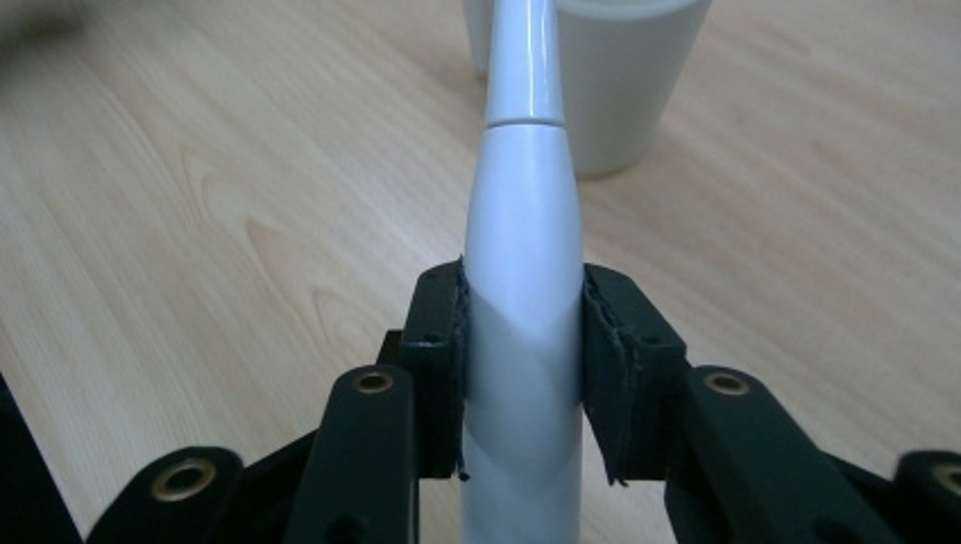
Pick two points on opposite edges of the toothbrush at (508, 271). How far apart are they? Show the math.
True size ≈ 2.2 cm
Edges: (465, 271), (581, 271)
Apparent size = 581 − 465 = 116 px
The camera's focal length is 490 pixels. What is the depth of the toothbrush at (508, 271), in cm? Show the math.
Depth = focal length × true size ÷ apparent size = 490 × 2.2 ÷ 116 = 9.3 cm
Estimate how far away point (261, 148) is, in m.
0.271
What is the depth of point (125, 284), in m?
0.242
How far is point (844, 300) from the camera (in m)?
0.211
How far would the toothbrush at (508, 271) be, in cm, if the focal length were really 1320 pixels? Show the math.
Depth = focal length × true size ÷ apparent size = 1320 × 2.2 ÷ 116 = 25.0 cm
